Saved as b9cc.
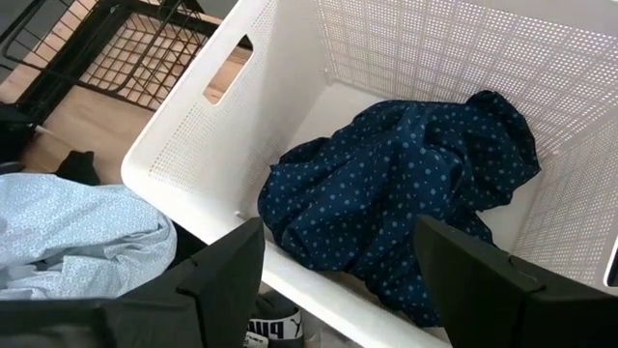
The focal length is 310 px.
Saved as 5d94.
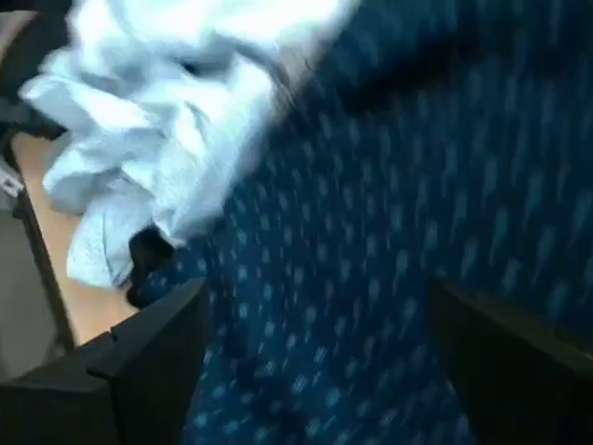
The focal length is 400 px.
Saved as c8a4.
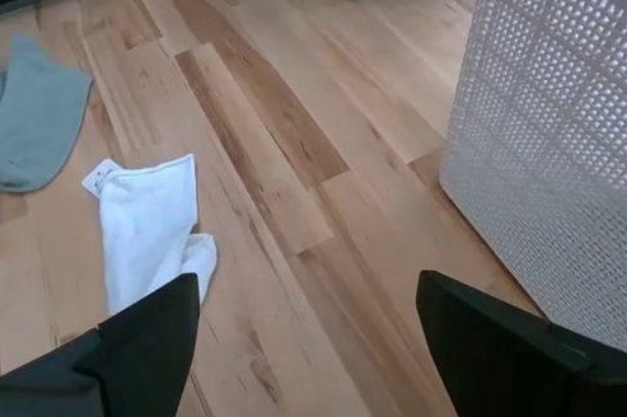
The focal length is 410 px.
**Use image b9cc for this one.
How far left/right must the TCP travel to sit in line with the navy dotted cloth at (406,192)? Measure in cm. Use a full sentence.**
The left/right gap between the gripper fingers and the navy dotted cloth at (406,192) measures 7.3 cm to the right.

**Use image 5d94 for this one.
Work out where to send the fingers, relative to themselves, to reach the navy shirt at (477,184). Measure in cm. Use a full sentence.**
To land the fingertips on the navy shirt at (477,184), translate the gripper 6.9 cm to the right, 1.2 cm up and 6.7 cm forward.

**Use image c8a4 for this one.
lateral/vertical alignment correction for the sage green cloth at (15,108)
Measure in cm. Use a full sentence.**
To face the sage green cloth at (15,108) head-on, the hand should translate 28.3 cm to the left and 1.2 cm up.

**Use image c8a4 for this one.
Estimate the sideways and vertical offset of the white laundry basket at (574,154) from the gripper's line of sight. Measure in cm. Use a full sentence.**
To face the white laundry basket at (574,154) head-on, the hand should translate 13.1 cm to the right and 1.5 cm up.

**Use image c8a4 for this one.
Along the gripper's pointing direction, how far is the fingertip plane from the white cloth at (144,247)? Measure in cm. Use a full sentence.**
Ignoring sideways offset, the white cloth at (144,247) is ahead of the fingertips along the tool axis by 20.8 cm.

